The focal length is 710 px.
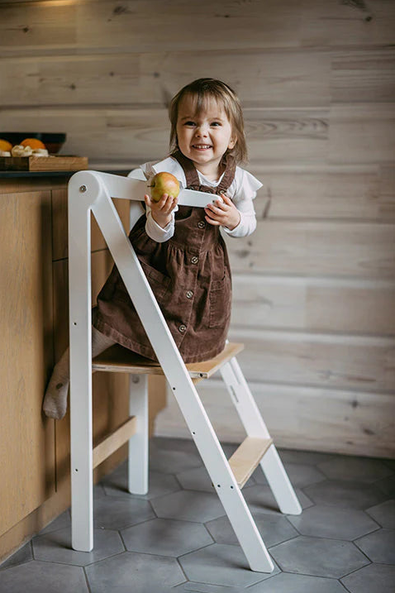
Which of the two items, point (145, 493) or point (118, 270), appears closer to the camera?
point (118, 270)

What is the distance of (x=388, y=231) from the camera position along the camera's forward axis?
8.04ft

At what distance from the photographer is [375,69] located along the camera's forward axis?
2.38 meters

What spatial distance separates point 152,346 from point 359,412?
3.68 ft

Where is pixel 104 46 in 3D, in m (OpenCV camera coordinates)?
(-0.34, -0.90, 2.56)

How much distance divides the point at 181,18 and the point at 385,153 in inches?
33.5

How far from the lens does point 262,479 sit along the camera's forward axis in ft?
7.72

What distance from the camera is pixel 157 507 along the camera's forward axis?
6.97 feet

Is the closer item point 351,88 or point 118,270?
point 118,270

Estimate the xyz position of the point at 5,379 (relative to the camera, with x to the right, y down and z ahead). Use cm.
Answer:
(-45, 19, 167)

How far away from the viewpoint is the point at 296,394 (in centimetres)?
260

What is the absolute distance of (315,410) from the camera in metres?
2.60

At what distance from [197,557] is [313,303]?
3.41ft

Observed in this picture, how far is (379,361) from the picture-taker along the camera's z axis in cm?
252

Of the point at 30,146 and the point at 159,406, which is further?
the point at 159,406

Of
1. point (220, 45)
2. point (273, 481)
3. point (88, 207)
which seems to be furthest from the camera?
point (220, 45)

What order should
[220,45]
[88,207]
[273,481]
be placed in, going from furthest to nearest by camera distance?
[220,45] → [273,481] → [88,207]

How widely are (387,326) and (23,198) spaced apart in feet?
4.55

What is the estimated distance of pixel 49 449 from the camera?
6.27ft

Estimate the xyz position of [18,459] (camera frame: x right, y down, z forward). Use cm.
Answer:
(-44, 40, 175)

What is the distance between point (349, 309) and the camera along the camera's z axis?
8.25 feet

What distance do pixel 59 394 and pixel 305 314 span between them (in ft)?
3.42

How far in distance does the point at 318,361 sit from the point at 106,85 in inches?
49.6
